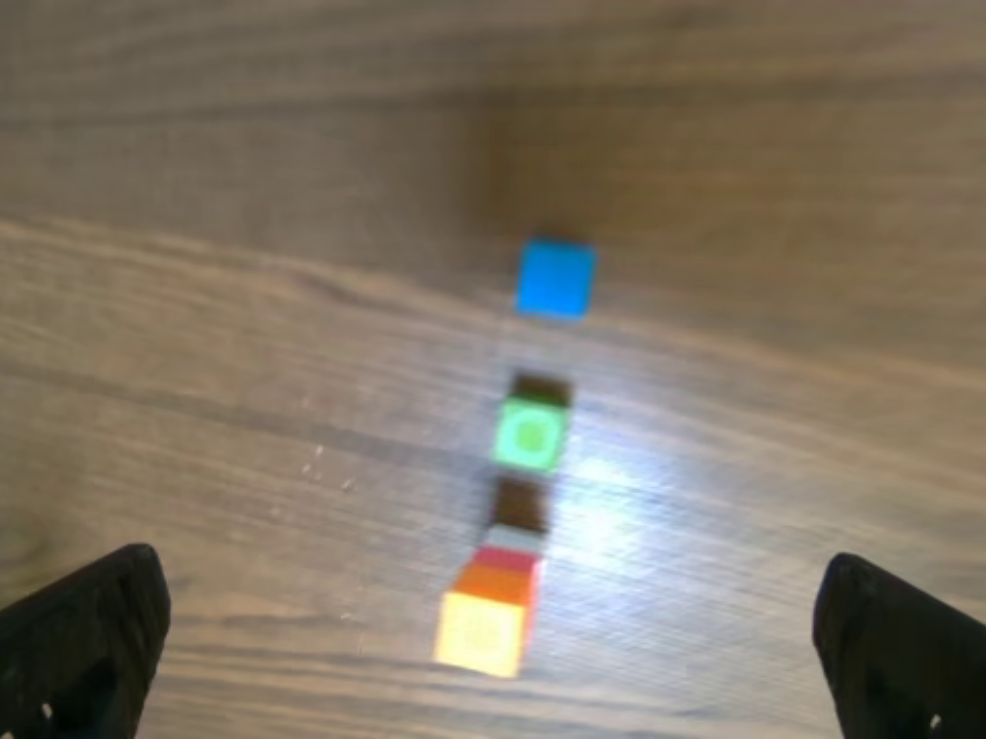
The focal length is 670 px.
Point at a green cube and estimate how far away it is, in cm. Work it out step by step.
Position in the image: (533, 423)
Edges: (525, 466), (538, 402)
Size in pixels = √((538 − 525)² + (466 − 402)²) = 65 px
Physical size ≈ 2.6 cm
Distance = focal length × physical size ÷ size in pixels = 670 × 2.6 ÷ 65 = 26.8 cm
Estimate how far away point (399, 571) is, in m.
0.31
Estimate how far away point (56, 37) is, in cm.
31.3
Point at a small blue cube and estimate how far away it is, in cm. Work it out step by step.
Position in the image: (551, 290)
Edges: (550, 315), (562, 242)
Size in pixels = √((562 − 550)² + (315 − 242)²) = 74 px
Physical size ≈ 2.8 cm
Distance = focal length × physical size ÷ size in pixels = 670 × 2.8 ÷ 74 = 25.4 cm
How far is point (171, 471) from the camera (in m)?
0.33
